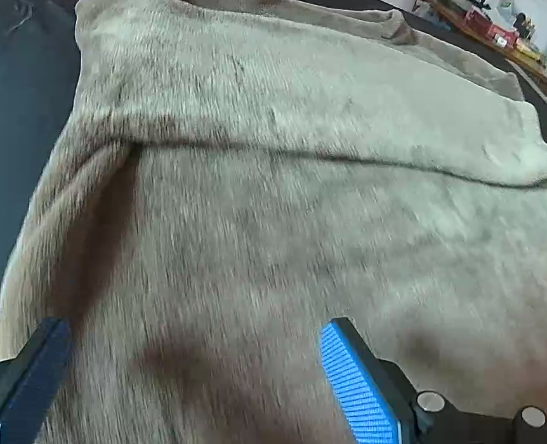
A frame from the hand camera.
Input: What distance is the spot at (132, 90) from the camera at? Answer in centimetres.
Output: Depth: 19.9 centimetres.
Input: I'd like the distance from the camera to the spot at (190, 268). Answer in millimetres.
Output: Estimated at 162 millimetres.
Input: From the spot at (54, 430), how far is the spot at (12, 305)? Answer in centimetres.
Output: Approximately 4.9 centimetres.
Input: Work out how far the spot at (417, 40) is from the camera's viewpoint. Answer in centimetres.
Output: Estimated at 45.0 centimetres.
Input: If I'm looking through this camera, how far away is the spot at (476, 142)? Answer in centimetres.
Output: The camera is 28.8 centimetres from the spot at (476, 142).
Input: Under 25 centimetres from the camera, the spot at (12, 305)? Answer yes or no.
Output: yes
